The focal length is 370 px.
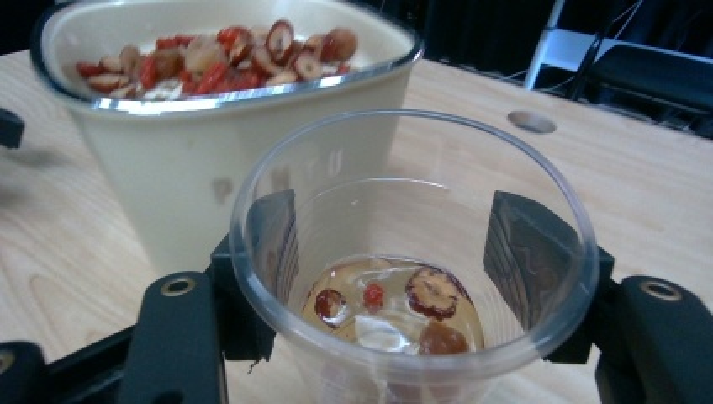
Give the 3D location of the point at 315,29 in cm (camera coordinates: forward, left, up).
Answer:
(21.1, 2.4, 10.0)

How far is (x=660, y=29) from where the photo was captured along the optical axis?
150.8 cm

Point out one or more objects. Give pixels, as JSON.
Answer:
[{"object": "clear plastic cup", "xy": [412, 253]}]

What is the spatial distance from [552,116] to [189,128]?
388mm

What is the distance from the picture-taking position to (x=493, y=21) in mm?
1907

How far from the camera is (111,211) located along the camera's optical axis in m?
0.247

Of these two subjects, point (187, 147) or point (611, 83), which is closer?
point (187, 147)

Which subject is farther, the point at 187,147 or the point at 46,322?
the point at 46,322

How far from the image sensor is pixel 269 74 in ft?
0.529

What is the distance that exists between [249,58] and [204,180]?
65 mm

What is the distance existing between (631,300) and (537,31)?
7.021 ft

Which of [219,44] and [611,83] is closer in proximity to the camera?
[219,44]

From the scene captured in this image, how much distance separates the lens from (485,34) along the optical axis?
6.447 feet

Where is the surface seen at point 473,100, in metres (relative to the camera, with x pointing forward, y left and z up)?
(0.415, -0.134, 0.115)

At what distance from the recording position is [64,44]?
0.153 m

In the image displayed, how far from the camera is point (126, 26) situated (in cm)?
18.3

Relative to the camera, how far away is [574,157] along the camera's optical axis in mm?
332

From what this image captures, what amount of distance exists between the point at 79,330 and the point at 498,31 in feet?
7.143
